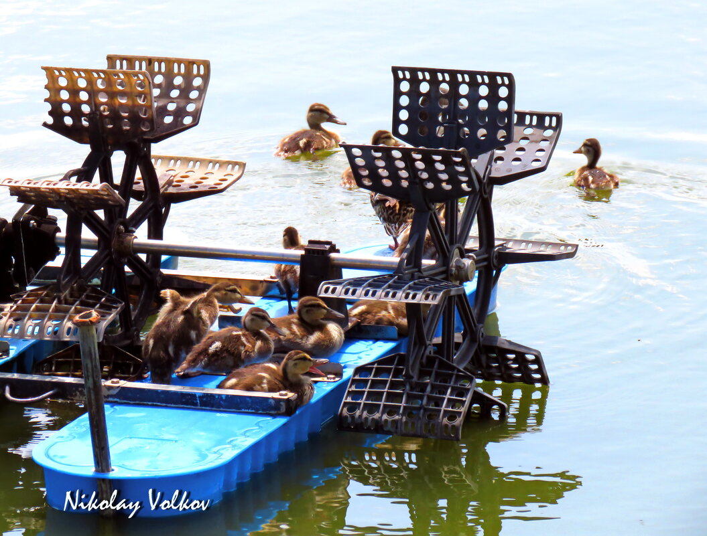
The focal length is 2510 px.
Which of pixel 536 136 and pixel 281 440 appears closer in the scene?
pixel 281 440

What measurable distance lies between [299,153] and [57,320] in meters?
9.94

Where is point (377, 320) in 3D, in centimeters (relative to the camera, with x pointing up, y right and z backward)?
(-24, 11, -1170)

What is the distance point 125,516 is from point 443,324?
2.52 meters

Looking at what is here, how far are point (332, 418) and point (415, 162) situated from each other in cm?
125

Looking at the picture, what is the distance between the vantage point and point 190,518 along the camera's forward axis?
882cm

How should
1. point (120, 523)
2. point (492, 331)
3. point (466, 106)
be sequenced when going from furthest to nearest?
point (492, 331)
point (466, 106)
point (120, 523)

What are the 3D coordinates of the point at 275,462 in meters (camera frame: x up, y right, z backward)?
(-0.75, -0.30, -9.66)

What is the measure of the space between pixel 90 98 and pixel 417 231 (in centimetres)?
214

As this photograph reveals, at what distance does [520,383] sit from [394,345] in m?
0.89

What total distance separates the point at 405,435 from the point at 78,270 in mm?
1837

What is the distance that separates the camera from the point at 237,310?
40.0ft

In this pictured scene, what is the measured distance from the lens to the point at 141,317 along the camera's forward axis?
12109mm

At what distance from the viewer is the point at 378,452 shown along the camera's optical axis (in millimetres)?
10352

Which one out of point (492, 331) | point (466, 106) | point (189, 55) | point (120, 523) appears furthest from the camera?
point (189, 55)

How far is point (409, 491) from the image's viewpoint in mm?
9758

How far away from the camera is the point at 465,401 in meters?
10.00

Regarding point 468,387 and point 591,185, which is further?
point 591,185

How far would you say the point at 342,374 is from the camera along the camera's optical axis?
34.8 ft

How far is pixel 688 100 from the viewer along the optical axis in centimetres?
2259

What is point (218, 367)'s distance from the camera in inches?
412

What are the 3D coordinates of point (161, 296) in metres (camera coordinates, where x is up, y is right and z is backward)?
(-0.14, -0.95, -12.34)

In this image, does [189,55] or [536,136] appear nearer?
[536,136]
